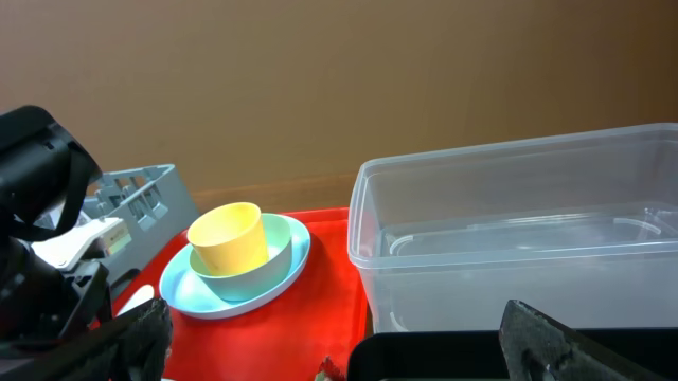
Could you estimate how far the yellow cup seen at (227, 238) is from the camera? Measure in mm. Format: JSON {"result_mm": 345}
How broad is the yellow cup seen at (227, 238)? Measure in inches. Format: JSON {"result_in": 2.6}
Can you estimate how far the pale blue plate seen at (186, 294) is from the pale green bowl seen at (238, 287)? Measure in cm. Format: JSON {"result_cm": 8.7}
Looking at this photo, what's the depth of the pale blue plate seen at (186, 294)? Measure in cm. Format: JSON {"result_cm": 39.1}
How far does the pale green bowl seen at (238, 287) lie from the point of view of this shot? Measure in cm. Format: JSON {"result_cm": 34.7}
